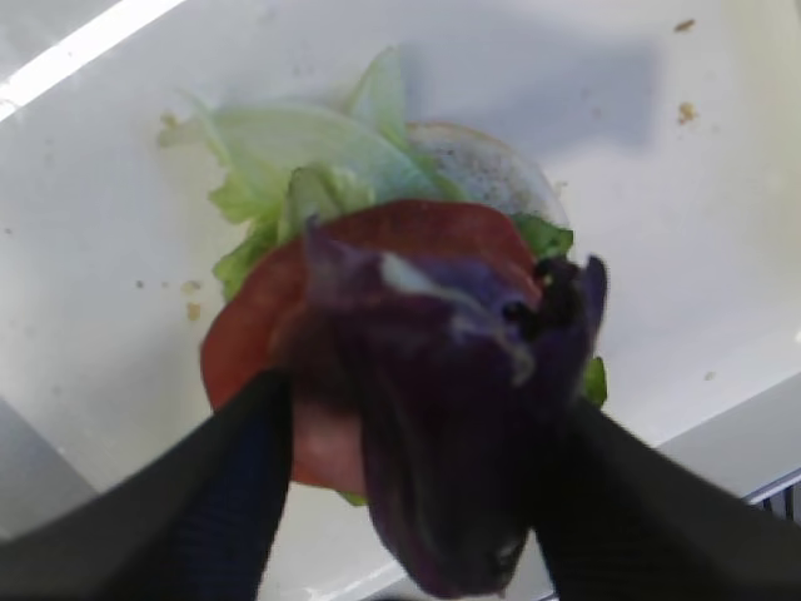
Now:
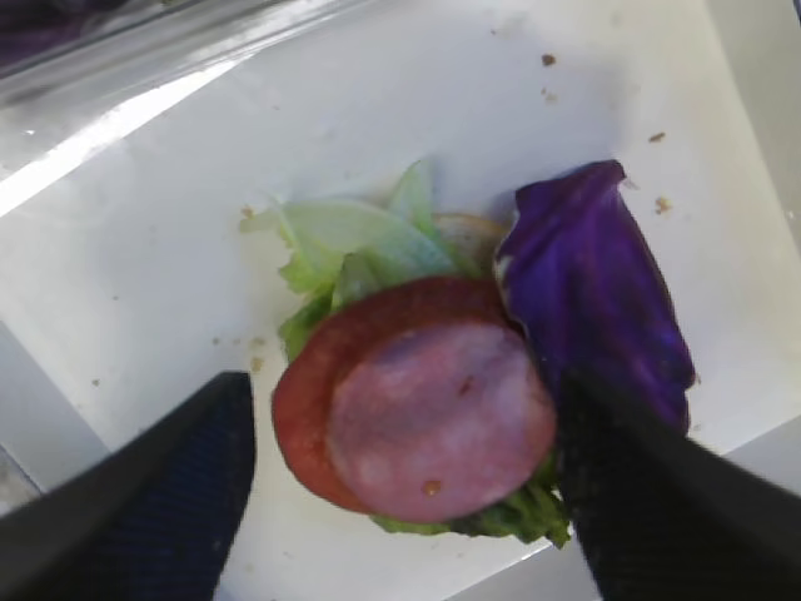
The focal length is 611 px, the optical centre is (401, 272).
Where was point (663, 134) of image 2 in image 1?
[693, 22]
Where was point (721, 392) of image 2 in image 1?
[739, 338]
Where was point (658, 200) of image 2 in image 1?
[683, 107]
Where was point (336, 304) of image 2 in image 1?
[282, 235]
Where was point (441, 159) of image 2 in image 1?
[415, 52]
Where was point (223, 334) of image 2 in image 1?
[148, 276]
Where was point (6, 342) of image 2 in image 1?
out of view
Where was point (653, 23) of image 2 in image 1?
out of view
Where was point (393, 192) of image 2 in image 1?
[355, 93]
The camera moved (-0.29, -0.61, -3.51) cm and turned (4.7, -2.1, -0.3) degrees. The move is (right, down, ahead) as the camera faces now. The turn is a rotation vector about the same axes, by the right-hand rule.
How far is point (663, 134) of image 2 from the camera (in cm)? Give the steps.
Same point in image 1: (693, 22)
Lens distortion: small
Corrected for the turn = (693, 22) rotated by (-4.7, 2.1, 0.3) degrees = (713, 76)
Parallax in y = 76 - 134 = -58 px
Pixels from centre = 76 - 272 = -196 px
Depth = (focal length · move down - pixels from centre · move ahead) / parallax = (611 · (-0.61) - (-196) · (-3.51)) / (-58) = (-372.71 - 687.96) / (-58) = -1060.67 / (-58) = 18.3 cm
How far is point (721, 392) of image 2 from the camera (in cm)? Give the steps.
Same point in image 1: (739, 338)
Lens distortion: small
Corrected for the turn = (739, 338) rotated by (-4.7, 2.1, 0.3) degrees = (773, 393)
Parallax in x = 773 - 721 = 52 px
Pixels from centre = 773 - 401 = 372 px
Depth = (focal length · move right - pixels from centre · move ahead) / parallax = (611 · (-0.29) - 372 · (-3.51)) / 52 = (-177.19 - (-1305.72)) / 52 = 1128.53 / 52 = 21.7 cm
